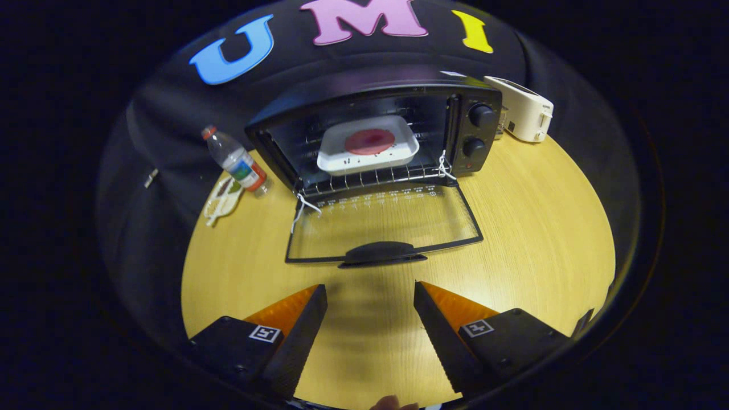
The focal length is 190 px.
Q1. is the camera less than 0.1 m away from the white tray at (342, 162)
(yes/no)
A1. No

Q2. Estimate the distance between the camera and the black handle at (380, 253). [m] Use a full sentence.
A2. From the look of it, the black handle at (380, 253) is 0.223 m from the camera.

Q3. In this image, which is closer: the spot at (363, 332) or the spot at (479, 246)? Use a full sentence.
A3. Of the spot at (363, 332) and the spot at (479, 246), nearest the camera position is the spot at (363, 332).

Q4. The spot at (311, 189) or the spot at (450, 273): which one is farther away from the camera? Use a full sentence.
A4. Between the spot at (311, 189) and the spot at (450, 273), the one lying at greater depth is the spot at (311, 189).

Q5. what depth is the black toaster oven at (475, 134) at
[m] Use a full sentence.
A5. From where the picture was taken, the black toaster oven at (475, 134) is about 0.203 m away.

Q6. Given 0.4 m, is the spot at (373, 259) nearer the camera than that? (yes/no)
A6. Yes

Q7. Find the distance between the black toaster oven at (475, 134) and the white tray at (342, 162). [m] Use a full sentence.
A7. The 3D distance between the black toaster oven at (475, 134) and the white tray at (342, 162) comes to 0.193 m.

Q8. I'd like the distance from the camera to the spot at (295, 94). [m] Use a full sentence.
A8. From the viewpoint of this photo, the spot at (295, 94) is 0.199 m away.

